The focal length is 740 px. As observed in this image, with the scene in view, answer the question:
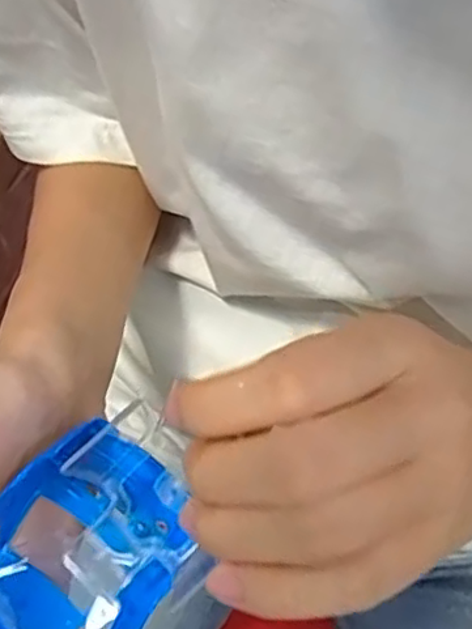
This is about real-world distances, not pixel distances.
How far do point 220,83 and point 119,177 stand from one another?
0.371ft

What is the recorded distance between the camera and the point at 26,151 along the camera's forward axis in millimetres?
359

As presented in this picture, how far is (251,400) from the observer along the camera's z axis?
0.159 m

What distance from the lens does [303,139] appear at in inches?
10.31

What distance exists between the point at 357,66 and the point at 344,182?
0.141 ft

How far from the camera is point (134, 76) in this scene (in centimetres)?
30.6

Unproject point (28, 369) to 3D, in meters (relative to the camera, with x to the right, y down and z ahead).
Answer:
(-0.061, 0.016, 0.212)

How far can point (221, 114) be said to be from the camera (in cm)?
26.7

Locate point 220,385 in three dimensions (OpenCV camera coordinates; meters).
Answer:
(-0.004, 0.016, 0.166)

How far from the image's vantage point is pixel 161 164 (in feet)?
1.139

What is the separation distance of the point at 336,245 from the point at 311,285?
28 mm

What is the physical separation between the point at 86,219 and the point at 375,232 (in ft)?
0.417

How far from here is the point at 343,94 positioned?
24.4cm

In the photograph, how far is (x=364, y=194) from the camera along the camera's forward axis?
0.869 feet

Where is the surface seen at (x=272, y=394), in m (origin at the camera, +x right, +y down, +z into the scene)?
(0.007, 0.017, 0.157)

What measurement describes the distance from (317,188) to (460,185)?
5.1 centimetres

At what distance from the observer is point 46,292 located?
0.857 feet

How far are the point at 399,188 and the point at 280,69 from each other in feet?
0.182
